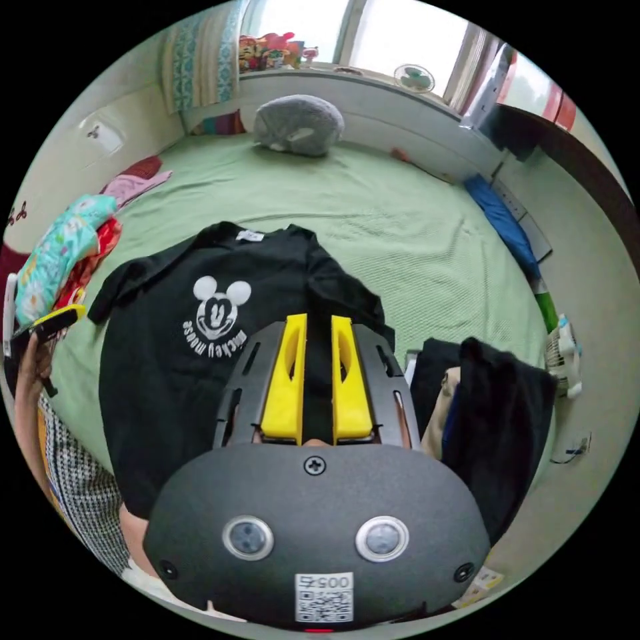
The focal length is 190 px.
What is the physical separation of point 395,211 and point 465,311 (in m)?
0.425

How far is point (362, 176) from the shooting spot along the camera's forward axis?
68.0 cm

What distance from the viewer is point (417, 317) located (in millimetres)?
389

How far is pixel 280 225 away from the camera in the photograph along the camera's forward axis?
18.29 inches

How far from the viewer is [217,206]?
1.570ft

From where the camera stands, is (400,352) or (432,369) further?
(400,352)

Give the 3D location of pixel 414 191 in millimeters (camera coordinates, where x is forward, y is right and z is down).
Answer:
(694, 442, -630)

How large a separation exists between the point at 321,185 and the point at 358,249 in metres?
0.378

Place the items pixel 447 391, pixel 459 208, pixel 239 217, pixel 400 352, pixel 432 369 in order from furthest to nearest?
1. pixel 459 208
2. pixel 239 217
3. pixel 400 352
4. pixel 432 369
5. pixel 447 391

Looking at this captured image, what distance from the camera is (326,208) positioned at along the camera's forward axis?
1.755ft

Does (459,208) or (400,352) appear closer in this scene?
(400,352)

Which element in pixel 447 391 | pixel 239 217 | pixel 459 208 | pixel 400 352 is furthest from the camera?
pixel 459 208

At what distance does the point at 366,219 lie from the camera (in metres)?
0.534

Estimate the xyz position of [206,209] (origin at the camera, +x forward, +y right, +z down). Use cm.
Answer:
(47.0, -37.5, -37.0)

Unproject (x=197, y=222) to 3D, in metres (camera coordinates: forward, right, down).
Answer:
(0.440, -0.377, -0.304)

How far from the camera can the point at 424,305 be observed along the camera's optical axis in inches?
15.96

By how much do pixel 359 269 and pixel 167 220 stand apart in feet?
2.152

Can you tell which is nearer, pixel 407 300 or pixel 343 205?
pixel 407 300

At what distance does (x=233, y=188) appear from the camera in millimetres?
534

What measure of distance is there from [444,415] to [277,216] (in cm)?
59.4

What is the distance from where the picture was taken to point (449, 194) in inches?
30.40

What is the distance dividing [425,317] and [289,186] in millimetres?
631

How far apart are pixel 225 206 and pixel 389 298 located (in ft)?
1.853
